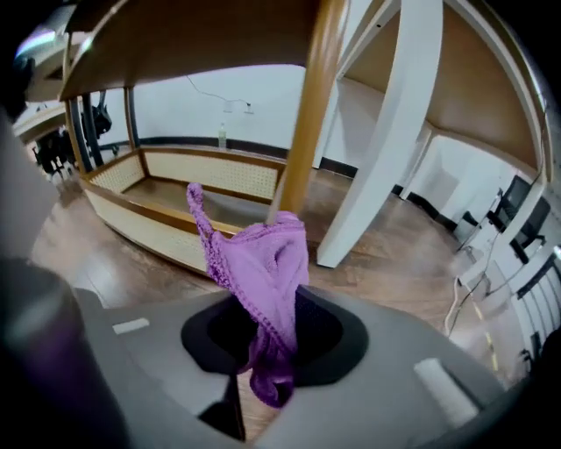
[request] Estimate the extra distance from the camera to point (367,133) compared with point (255,177). (Unit: centimetres)
[reply] 38.9
[request] How far away from the viewer does point (402,232) sit? (Unit: centimetres)
[reply] 53.8
[request] depth from camera for point (366,141)
(Unit: centimetres)
[reply] 82.8
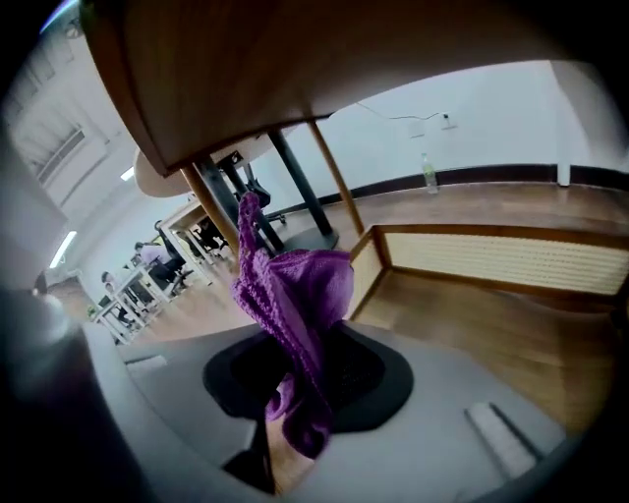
[request] Estimate the extra distance from the camera to point (322,200) compared with point (265,308). (Unit: centimetres)
[reply] 159.7
[request] How far away from the viewer does point (430,205) sit? (Unit: centimetres)
[reply] 62.1
[request] depth from camera for point (221,178)
(Unit: centimetres)
[reply] 53.9
